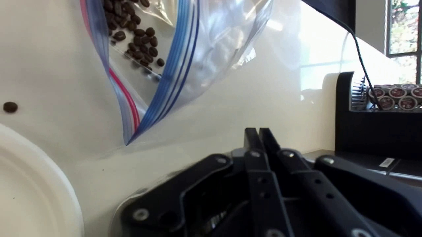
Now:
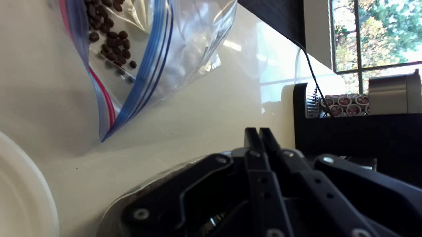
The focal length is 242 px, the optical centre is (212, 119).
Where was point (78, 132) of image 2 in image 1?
[104, 135]
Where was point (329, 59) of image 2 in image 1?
[383, 38]
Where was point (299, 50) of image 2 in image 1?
[347, 34]
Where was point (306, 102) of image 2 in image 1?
[351, 94]
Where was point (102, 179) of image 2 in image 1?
[127, 180]
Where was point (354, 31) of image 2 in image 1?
[417, 5]
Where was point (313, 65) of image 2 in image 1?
[362, 50]
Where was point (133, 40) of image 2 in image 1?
[161, 37]
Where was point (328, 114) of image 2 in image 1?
[376, 106]
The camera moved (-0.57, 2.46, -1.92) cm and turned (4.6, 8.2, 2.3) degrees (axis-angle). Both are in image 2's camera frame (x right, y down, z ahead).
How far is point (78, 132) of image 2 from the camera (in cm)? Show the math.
In image 1: (104, 135)
Lens distortion: small
With the camera's turn undone = (104, 135) rotated by (-4.6, -8.2, -2.3) degrees = (59, 162)
Disparity in y = 162 - 132 = 30 px
Pixels from centre = 162 - 119 = 43 px
Depth = (focal length * move down - pixels from centre * move ahead) / disparity = (242 * 2.46 - 43 * (-1.92)) / 30 = (595.32 - (-82.56)) / 30 = 677.88 / 30 = 22.6 cm
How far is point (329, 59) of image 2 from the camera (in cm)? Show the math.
In image 1: (383, 38)
Lens distortion: small
With the camera's turn undone = (383, 38) rotated by (-4.6, -8.2, -2.3) degrees = (330, 59)
Disparity in x = 330 - 329 = 1 px, too small to triangulate
Depth ≈ 391.7 cm
